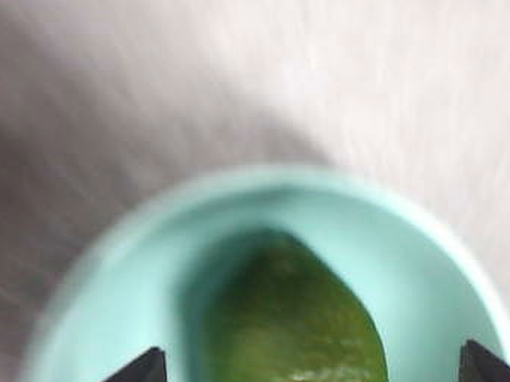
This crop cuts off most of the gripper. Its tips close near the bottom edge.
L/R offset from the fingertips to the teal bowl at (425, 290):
right 30 mm
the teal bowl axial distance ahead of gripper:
66 mm
